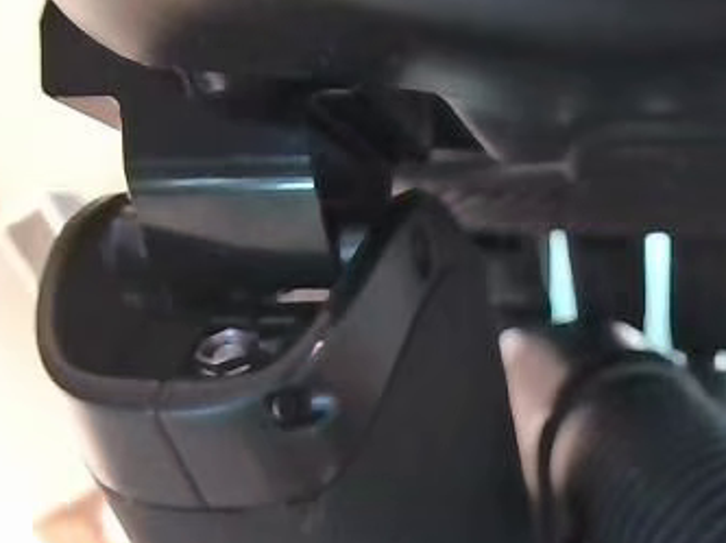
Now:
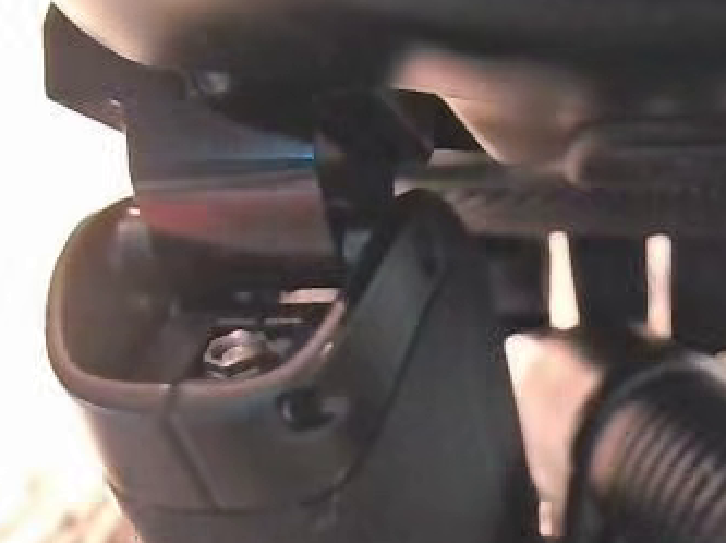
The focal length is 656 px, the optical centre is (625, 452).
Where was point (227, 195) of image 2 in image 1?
moved
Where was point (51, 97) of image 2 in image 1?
on the gripper
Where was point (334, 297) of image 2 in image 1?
moved
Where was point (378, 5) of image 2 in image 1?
on the gripper
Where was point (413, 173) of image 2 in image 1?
on the gripper
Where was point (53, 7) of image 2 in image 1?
on the gripper
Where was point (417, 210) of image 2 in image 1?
on the gripper
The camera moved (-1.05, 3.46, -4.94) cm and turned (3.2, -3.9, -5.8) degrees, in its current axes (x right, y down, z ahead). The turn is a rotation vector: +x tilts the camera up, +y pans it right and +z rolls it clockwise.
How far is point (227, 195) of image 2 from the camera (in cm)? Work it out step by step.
In image 1: it moved, so can't triangulate
Estimated depth ≈ 5.9 cm
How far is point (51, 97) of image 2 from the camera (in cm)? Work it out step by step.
In image 1: it moves with the camera, so can't triangulate
Estimated depth ≈ 5.6 cm
